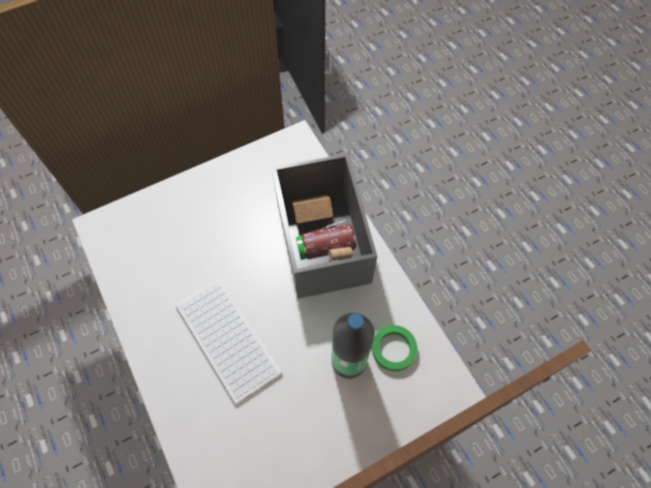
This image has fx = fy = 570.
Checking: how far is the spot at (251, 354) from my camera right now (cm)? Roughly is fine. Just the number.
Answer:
138
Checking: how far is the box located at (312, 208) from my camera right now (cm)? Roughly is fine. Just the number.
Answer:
149
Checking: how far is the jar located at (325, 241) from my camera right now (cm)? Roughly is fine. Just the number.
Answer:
140
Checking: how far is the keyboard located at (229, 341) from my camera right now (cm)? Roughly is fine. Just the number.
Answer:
140
